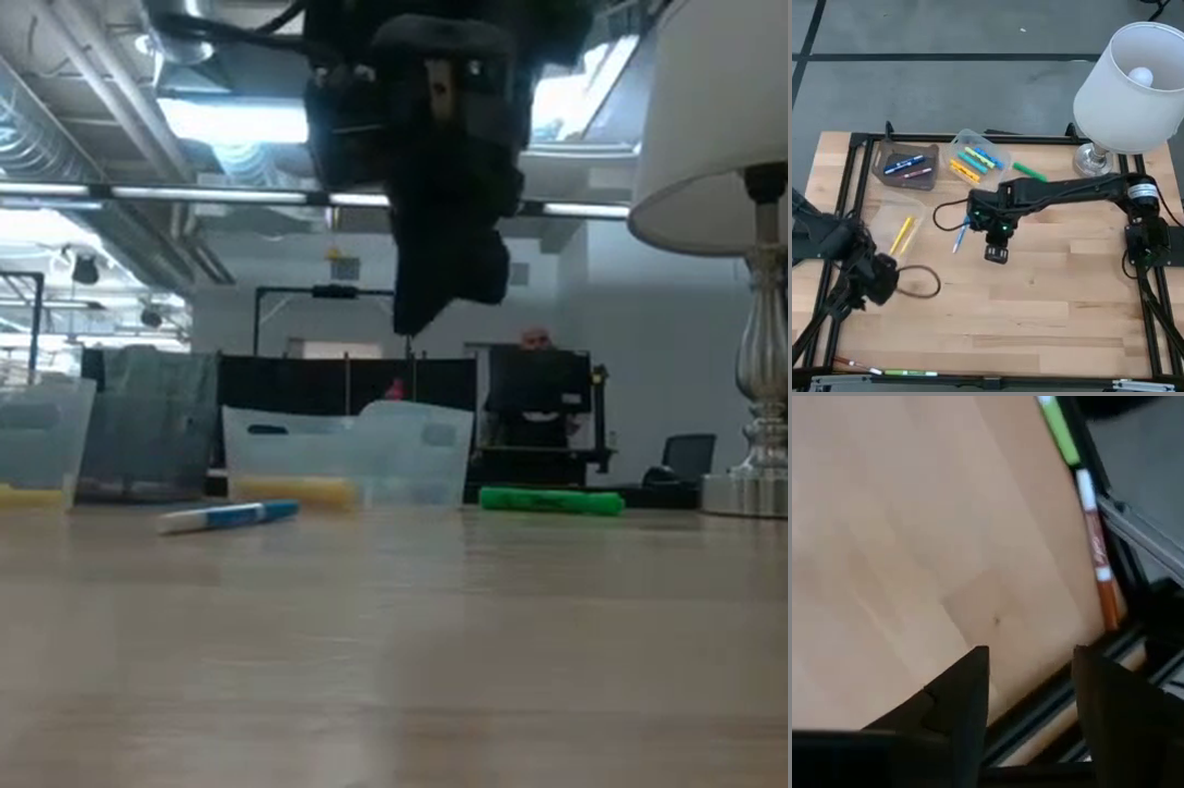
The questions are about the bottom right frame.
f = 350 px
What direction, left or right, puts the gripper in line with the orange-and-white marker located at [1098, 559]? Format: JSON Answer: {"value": "right"}
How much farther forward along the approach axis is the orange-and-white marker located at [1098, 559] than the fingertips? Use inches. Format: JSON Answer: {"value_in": 7.7}
